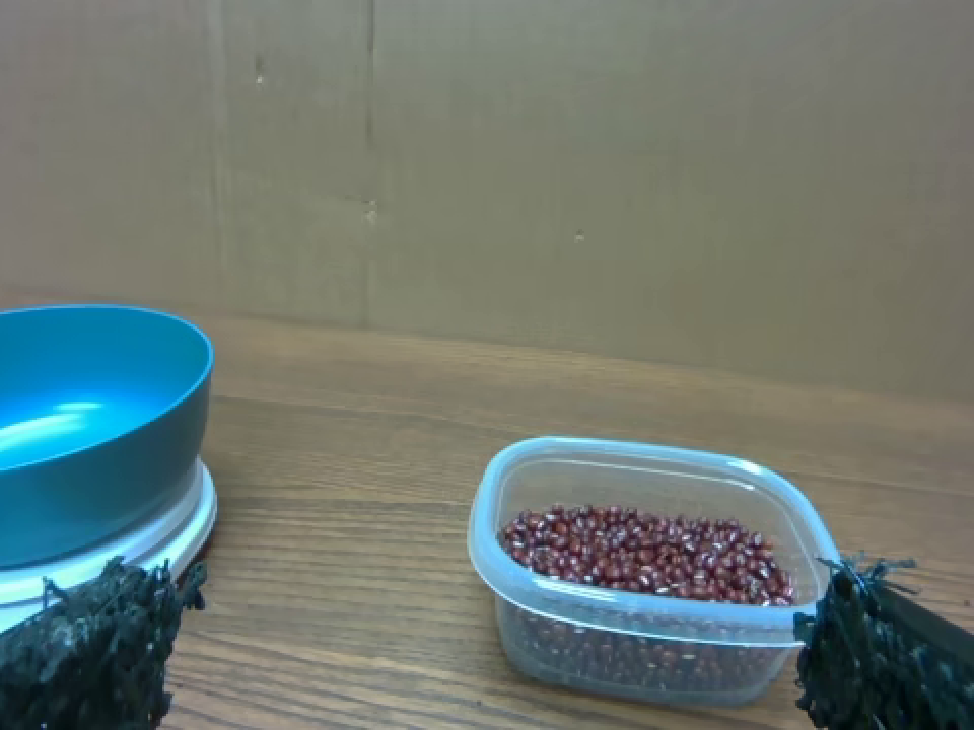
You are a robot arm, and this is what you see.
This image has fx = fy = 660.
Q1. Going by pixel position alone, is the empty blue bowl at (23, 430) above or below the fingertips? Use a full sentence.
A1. The empty blue bowl at (23, 430) appears above the fingertips in the image.

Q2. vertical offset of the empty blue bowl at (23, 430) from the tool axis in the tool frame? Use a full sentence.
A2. In the gripper frame, the vertical correction needed to align with the empty blue bowl at (23, 430) is 4.6 in down.

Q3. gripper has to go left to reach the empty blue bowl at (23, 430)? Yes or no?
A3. Yes

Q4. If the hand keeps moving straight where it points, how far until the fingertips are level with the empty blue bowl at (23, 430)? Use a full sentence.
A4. Along the gripper's pointing direction, the empty blue bowl at (23, 430) lies ahead of the fingertips by 9.6 in.

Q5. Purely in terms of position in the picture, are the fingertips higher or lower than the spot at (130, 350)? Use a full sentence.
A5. The fingertips are lower in the picture.

